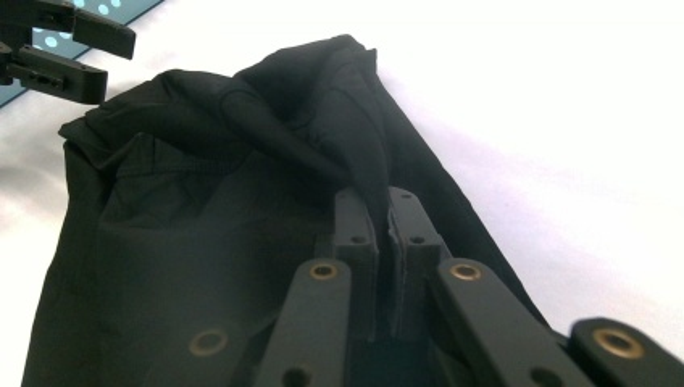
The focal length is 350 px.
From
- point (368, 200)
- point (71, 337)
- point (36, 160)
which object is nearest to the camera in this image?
point (368, 200)

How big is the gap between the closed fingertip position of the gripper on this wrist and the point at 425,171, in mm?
65

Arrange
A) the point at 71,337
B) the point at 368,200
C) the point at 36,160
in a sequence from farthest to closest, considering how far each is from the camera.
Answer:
the point at 36,160 → the point at 71,337 → the point at 368,200

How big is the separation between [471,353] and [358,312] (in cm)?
3.1

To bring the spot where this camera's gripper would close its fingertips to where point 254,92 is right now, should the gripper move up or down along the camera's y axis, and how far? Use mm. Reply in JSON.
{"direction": "up", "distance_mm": 56}

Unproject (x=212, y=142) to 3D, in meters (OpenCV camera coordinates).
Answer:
(-0.068, -0.026, 0.183)

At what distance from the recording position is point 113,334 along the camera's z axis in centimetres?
14.1

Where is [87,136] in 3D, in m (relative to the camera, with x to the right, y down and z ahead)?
(-0.147, -0.033, 0.202)

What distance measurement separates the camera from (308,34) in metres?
0.290

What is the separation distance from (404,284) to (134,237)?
0.145m

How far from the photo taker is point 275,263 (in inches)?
5.60

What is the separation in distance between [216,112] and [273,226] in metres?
0.066

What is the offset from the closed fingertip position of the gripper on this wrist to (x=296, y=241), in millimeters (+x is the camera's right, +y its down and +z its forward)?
(-28, 14, 34)

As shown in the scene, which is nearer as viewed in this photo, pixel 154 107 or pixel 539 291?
pixel 539 291

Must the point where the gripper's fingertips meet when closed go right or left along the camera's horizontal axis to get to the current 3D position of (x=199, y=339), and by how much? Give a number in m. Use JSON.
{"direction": "left", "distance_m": 0.031}

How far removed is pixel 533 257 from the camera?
15.1 centimetres

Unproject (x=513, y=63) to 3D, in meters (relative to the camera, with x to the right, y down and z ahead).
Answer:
(0.110, -0.082, 0.222)

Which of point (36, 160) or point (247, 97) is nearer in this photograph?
point (247, 97)

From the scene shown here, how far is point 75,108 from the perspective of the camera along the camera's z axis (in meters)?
0.296

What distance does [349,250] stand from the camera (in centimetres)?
7.9

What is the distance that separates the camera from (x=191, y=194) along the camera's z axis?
181 mm

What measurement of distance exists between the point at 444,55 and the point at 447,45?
0.011 meters

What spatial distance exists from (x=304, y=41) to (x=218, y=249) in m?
0.199

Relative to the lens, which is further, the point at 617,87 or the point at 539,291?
the point at 617,87

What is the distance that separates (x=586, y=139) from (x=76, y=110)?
1.214 feet

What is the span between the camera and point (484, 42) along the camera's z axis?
239mm

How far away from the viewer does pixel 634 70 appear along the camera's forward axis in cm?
20.0
